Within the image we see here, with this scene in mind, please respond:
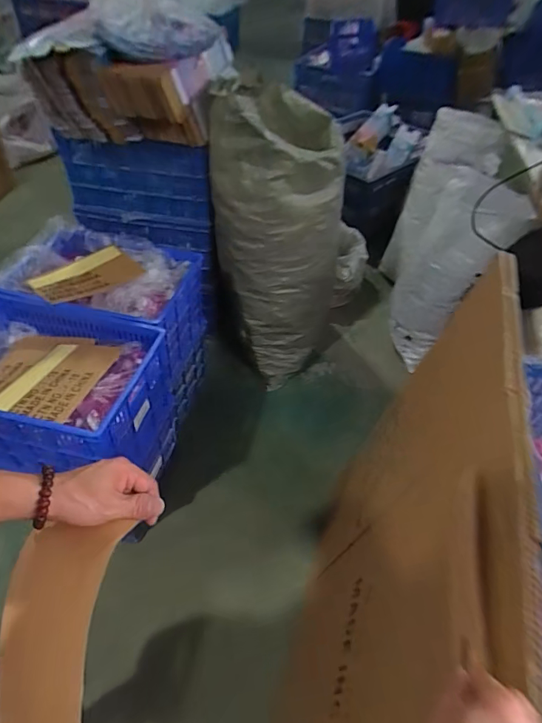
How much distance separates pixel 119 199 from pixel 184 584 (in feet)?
4.165

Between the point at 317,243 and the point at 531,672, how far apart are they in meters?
1.294

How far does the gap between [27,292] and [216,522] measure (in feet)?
2.888

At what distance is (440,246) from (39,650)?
5.469 feet

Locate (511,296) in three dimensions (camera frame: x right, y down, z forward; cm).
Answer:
(36.3, -9.8, 67.6)

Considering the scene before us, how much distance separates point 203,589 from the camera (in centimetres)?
126.6

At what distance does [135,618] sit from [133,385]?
0.699 meters

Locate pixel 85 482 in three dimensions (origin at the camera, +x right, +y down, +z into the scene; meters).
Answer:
(-0.175, 0.114, 0.416)

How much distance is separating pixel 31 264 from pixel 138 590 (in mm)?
1025

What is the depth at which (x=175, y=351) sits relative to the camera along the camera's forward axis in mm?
1348

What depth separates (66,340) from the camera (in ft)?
3.995

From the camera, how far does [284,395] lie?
1722mm

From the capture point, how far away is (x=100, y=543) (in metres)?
0.430

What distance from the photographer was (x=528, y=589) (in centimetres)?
37.5

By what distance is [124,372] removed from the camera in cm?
110.8

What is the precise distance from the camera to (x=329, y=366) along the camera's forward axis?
1.884 meters

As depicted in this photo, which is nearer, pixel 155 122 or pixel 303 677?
pixel 303 677

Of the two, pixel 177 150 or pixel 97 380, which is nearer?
pixel 97 380

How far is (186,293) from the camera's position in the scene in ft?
4.339

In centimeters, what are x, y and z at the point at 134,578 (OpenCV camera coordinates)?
(-40.3, 64.1, 130.3)

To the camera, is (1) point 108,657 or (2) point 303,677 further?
(1) point 108,657

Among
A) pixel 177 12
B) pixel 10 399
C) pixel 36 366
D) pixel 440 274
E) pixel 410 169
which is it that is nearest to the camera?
pixel 10 399

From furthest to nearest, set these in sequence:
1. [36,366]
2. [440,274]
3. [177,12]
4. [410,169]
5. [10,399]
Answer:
[410,169], [440,274], [177,12], [36,366], [10,399]
